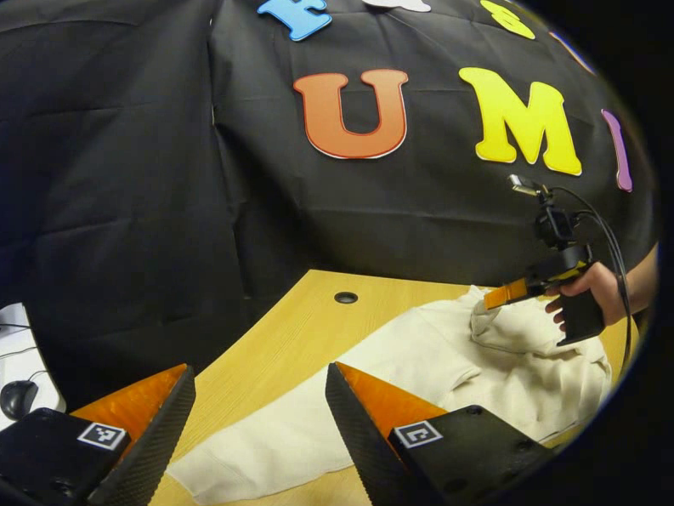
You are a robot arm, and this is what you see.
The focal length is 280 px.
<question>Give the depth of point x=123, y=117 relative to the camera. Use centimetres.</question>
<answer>46.8 centimetres from the camera.</answer>
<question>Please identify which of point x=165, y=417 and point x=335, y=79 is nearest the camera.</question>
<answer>It's point x=165, y=417.</answer>
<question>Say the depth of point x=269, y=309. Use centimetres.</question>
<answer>Maybe 86.2 centimetres.</answer>
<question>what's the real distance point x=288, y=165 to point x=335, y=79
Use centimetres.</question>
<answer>Approximately 31.6 centimetres.</answer>
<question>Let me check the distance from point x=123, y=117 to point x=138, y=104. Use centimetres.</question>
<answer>~6.5 centimetres</answer>
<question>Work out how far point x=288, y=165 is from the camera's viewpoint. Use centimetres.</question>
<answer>It's 69.3 centimetres away.</answer>
